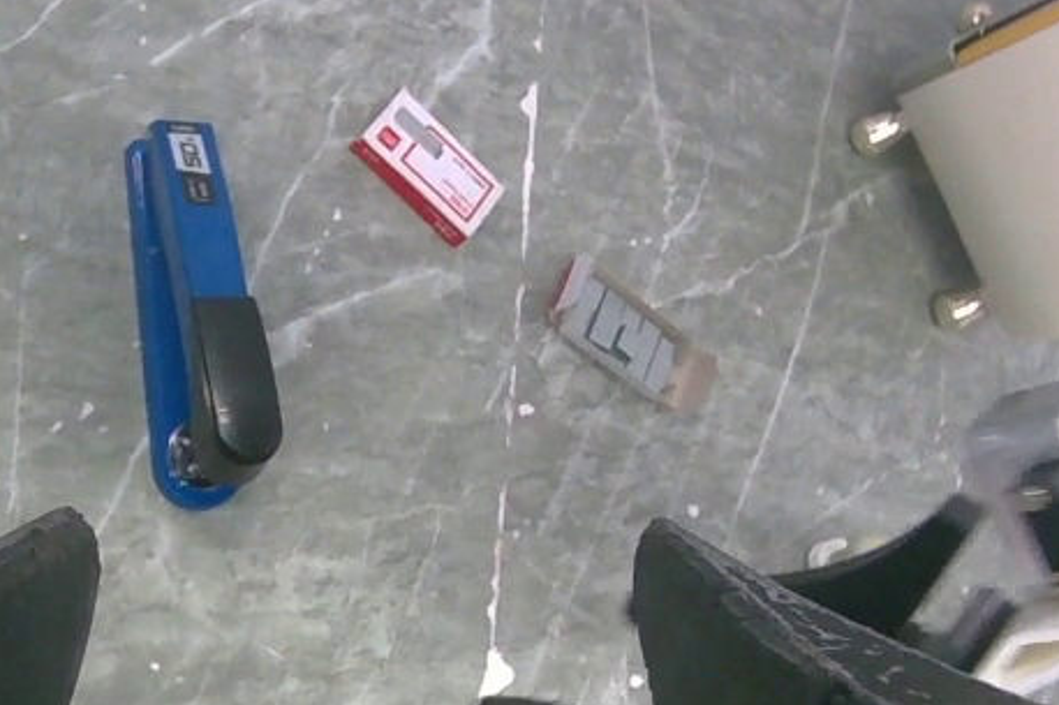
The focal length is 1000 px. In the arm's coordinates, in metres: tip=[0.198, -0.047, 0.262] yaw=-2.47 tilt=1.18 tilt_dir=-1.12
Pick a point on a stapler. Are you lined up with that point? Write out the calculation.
Stapler: at (197, 320)
Where the gripper would land if lowered straight down: (59, 590)
Error right in the picture: about 0.030 m
Error up in the picture: about 0.094 m
Picture right, in the arm's axes = (cos(yaw), sin(yaw)) = (cos(-2.47), sin(-2.47)) = (-0.783, -0.622)
Picture up, in the arm's axes = (-sin(yaw), cos(yaw)) = (0.622, -0.783)
Move = error right * picture right + error up * picture up = 0.030 * (-0.783, -0.622) + 0.094 * (0.622, -0.783) = (0.035, -0.092) m
Target = tip + move = (0.198, -0.047) + (0.035, -0.092) = (0.233, -0.139) m
Length of the move = sqrt(0.035^2 + (-0.092)^2) = 0.098 m
Lined up (within 0.02 m)? 0.098 >= 0.02, so no
